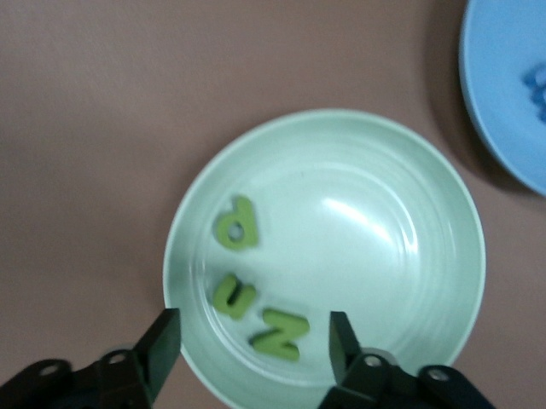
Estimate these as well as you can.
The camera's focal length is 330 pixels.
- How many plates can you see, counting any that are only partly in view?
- I can see two plates.
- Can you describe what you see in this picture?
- I see a pale green plate holding some small green letters on a brown surface, with part of a blue plate at the top right and my black gripper fingers at the bottom.
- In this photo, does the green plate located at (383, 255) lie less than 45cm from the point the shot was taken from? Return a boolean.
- true
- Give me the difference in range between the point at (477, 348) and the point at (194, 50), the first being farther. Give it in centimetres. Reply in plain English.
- The point at (477, 348) is 4.5cm farther back.
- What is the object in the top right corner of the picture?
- A blue plate
